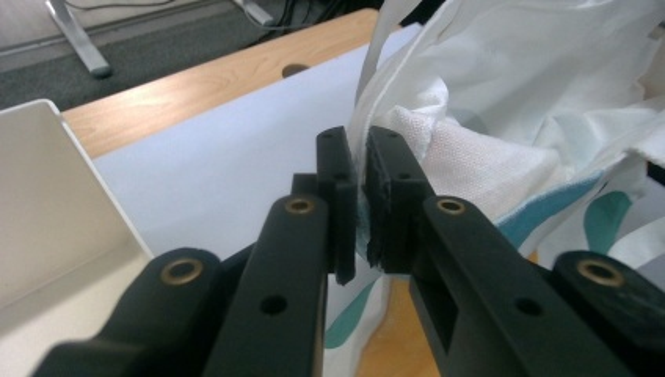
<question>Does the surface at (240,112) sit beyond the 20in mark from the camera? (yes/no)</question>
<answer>no</answer>
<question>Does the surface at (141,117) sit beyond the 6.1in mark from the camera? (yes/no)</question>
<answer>yes</answer>
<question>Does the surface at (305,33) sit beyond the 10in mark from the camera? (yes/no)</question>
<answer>yes</answer>
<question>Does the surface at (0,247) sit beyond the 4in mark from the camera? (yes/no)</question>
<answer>yes</answer>
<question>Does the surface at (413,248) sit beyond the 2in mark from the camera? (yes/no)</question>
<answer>yes</answer>
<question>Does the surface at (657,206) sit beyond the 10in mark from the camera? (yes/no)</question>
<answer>yes</answer>
